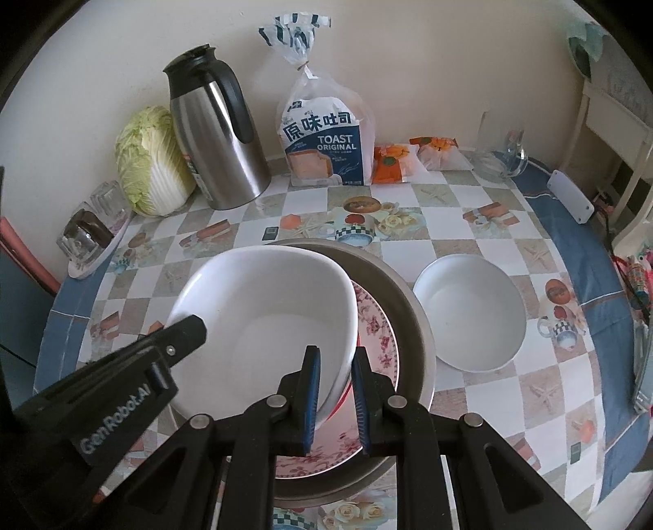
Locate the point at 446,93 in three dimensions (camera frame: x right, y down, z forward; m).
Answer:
(0.222, -0.371, 0.333)

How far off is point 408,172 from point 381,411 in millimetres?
363

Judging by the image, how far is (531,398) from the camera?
18.0cm

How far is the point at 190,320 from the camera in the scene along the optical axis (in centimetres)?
12.5

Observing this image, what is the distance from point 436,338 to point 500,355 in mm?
66

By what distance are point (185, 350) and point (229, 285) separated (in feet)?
0.182

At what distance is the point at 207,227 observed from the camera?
369mm

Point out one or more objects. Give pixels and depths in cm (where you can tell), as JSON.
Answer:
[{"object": "glass jug", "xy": [498, 151]}, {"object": "metal pan", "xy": [408, 318], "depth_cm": 18.7}, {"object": "white bowl", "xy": [265, 322], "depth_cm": 17.3}]

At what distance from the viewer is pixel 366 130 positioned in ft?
0.980

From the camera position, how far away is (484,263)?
0.696 ft

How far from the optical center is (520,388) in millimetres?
190

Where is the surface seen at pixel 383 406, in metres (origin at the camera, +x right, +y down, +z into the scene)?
(0.018, 0.040, 0.076)

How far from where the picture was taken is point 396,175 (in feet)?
1.145

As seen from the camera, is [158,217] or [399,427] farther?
[158,217]

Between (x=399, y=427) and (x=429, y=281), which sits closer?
(x=399, y=427)

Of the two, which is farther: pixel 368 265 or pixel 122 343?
pixel 122 343

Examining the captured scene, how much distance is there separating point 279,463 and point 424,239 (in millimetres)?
291

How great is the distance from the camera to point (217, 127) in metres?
0.278
